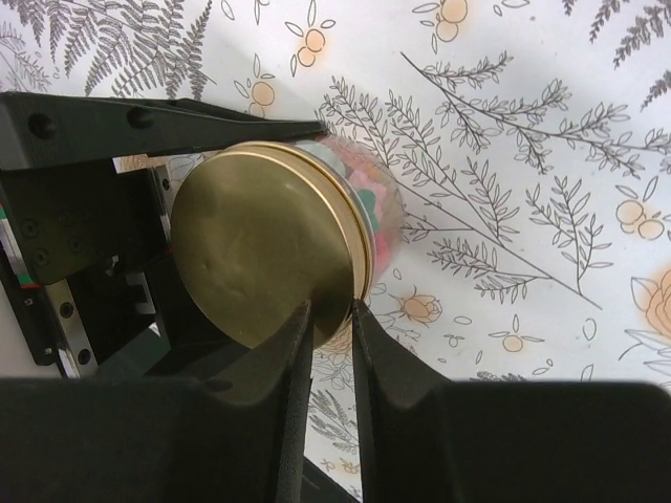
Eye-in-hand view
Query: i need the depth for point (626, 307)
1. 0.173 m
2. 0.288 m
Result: 1
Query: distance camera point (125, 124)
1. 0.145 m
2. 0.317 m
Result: 1
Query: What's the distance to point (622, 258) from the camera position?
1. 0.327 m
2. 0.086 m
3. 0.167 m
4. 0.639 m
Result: 3
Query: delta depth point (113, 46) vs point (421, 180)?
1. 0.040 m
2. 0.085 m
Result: 1
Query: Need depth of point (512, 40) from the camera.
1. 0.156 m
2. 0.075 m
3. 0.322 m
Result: 1
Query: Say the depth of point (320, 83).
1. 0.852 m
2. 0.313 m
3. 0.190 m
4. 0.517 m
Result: 3
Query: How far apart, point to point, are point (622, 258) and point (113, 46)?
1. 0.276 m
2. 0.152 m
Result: 1
